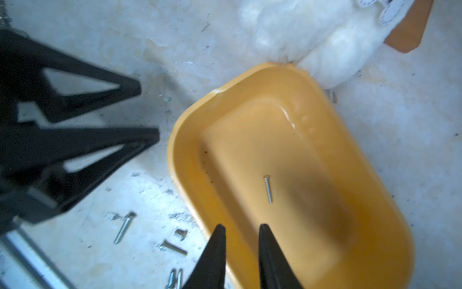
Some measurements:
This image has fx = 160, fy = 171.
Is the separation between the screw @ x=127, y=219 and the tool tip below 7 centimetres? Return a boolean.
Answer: False
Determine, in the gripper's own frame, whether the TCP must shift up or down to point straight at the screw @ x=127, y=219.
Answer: Down
